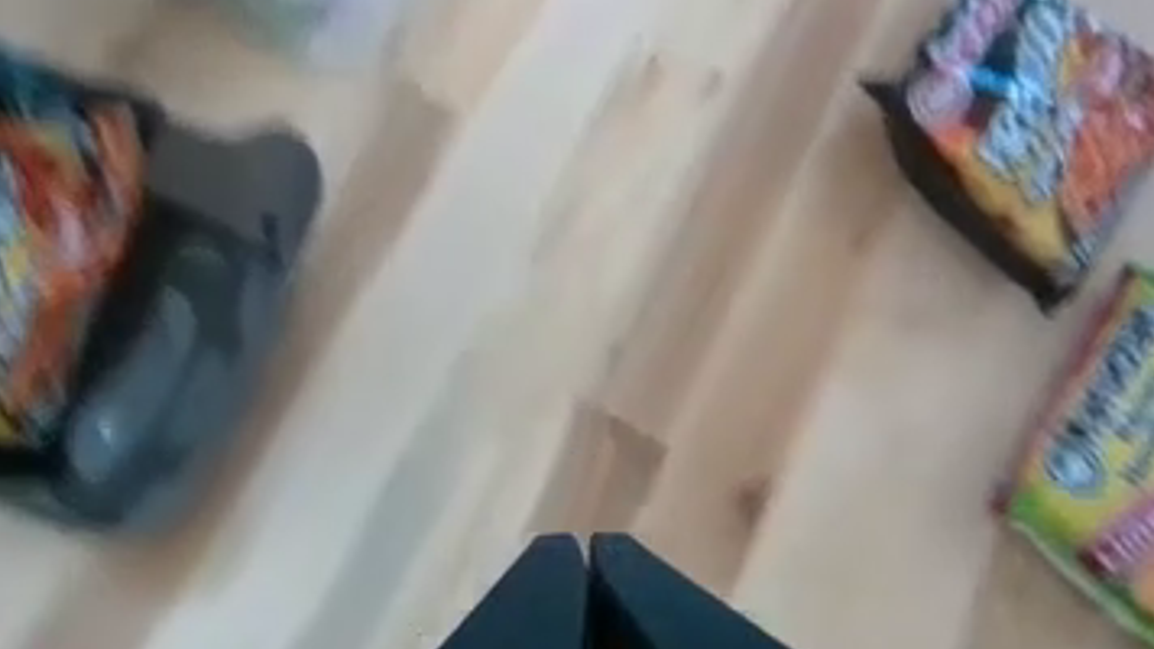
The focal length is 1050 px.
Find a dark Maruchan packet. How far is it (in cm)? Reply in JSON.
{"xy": [1038, 111], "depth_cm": 40.9}
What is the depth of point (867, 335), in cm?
42.5
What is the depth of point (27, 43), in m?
0.405
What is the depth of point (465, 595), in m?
0.371
